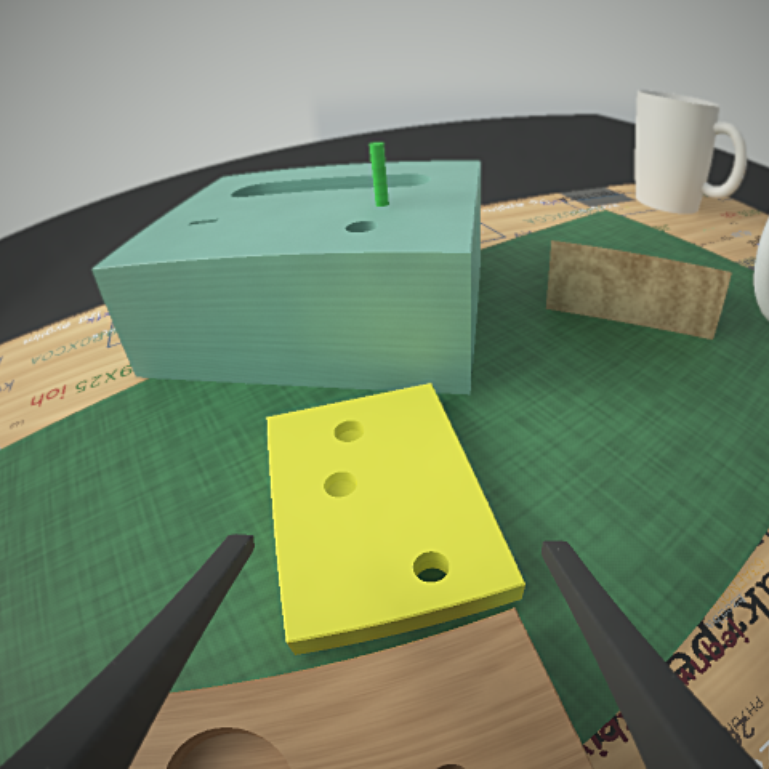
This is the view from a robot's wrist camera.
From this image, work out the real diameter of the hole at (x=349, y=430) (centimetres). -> 1.1
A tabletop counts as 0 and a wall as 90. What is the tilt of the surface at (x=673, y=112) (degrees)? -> 89
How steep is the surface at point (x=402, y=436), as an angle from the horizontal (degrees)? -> 0
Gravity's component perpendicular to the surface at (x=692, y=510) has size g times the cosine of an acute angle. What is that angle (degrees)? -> 0
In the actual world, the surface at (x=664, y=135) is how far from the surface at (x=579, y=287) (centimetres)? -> 21.2
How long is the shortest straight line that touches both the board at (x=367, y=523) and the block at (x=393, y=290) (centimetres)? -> 0.5
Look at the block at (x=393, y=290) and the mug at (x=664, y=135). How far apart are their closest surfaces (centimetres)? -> 18.7
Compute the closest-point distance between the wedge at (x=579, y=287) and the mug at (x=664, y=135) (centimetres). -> 11.8
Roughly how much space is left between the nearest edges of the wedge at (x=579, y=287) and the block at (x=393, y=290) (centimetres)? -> 3.4
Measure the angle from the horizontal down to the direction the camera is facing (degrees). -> 38
